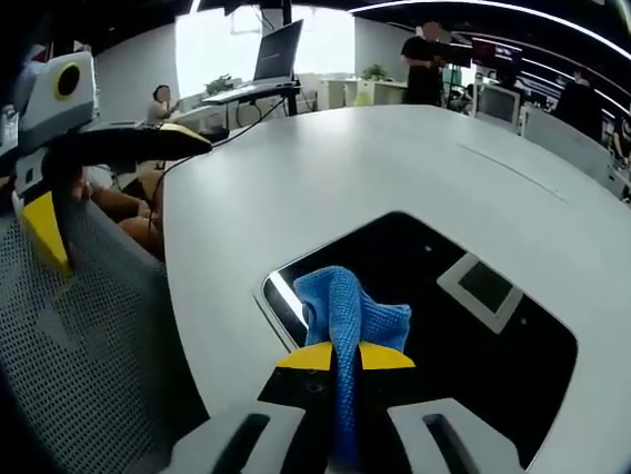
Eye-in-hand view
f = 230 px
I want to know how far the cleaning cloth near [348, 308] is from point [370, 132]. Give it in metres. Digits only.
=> 0.467
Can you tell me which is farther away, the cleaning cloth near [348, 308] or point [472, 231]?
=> point [472, 231]
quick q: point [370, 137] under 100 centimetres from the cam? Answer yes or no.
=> yes
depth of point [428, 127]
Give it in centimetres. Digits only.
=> 55.0
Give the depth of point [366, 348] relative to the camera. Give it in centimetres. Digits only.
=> 9.4
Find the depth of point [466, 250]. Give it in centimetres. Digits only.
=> 17.7
